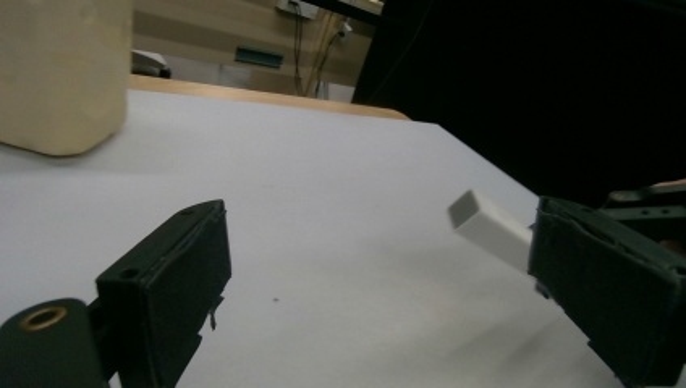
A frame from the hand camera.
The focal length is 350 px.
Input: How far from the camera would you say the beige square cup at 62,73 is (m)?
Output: The beige square cup at 62,73 sits about 0.204m away.
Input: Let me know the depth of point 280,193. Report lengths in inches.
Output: About 11.8in from the camera.
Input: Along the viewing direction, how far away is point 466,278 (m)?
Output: Point 466,278 sits about 0.292m away.
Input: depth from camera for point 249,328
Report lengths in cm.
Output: That's 18.6cm.
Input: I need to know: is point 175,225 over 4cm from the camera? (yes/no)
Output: yes
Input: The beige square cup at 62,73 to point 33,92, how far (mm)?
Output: Best guess: 22mm.
